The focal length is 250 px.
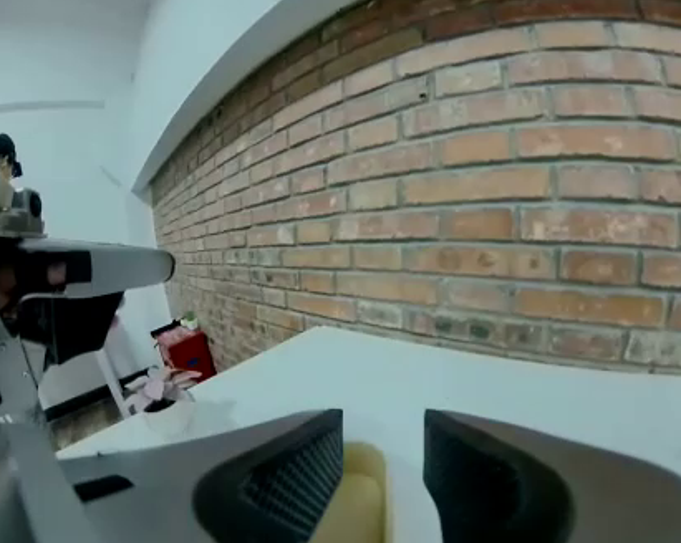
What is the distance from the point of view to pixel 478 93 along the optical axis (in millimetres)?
296

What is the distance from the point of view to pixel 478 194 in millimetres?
326

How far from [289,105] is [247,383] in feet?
1.974

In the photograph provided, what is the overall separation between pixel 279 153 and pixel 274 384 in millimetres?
526

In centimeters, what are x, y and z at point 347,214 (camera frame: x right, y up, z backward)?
(1.2, 11.3, -49.0)

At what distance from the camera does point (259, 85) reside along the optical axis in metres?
0.620

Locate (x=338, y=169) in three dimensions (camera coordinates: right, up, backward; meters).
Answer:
(-0.007, 0.204, -0.487)

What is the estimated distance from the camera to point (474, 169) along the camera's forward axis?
0.323 m

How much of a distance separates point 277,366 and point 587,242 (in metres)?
0.504

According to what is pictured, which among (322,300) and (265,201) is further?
(265,201)

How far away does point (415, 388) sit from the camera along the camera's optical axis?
30.3cm

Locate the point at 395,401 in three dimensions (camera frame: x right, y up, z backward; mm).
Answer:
(65, -163, -283)

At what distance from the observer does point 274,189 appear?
24.79 inches

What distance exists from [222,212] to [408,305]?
28.17 inches

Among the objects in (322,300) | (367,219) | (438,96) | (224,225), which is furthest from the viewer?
(224,225)

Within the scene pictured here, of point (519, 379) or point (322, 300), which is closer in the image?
point (519, 379)

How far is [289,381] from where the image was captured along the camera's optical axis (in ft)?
1.167

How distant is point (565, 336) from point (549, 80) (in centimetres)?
37.2

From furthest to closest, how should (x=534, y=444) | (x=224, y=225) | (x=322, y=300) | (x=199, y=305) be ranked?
(x=199, y=305) → (x=224, y=225) → (x=322, y=300) → (x=534, y=444)

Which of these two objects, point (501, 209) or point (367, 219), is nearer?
point (501, 209)

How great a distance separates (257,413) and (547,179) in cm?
49.1

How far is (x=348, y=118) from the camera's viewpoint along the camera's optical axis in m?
0.452

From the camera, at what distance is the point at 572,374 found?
241mm
